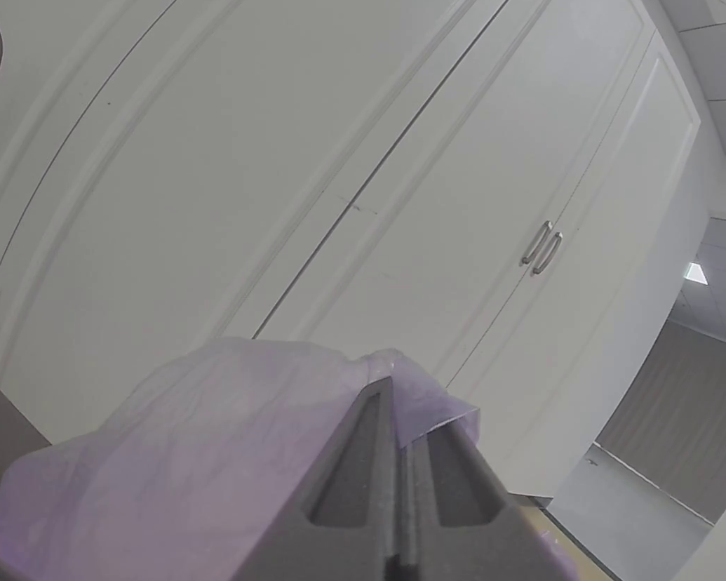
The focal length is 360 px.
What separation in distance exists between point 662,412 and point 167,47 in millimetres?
7726

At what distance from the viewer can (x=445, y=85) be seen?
0.534 m

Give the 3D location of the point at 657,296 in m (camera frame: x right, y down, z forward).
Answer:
(1.875, 0.136, 1.931)

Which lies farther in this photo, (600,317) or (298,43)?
(600,317)

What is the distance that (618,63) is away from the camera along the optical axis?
62.4 centimetres

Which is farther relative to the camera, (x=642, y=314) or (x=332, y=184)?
(x=642, y=314)

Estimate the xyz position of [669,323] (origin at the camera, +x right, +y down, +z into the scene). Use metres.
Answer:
(5.613, 0.934, 5.498)

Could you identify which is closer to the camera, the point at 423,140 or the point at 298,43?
the point at 298,43

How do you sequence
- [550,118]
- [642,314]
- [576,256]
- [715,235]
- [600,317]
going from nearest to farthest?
1. [550,118]
2. [576,256]
3. [600,317]
4. [642,314]
5. [715,235]

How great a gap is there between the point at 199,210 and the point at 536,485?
2484 mm

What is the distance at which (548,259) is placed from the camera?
28.60 inches

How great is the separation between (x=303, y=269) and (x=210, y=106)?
0.925 ft

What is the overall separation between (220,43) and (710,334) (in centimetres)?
793.0

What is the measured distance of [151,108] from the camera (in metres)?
0.428

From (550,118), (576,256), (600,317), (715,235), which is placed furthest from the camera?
(715,235)

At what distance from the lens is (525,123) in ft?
1.983

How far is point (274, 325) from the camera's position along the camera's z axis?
0.597 metres

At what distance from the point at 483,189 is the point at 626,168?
1.522 feet

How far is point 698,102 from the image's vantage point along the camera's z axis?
155.7 cm

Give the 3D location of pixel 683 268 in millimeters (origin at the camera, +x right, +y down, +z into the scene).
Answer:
(2200, -30, 1973)

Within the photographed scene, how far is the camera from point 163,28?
389mm

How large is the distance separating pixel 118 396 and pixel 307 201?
0.459 meters

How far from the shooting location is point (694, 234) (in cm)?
191.8
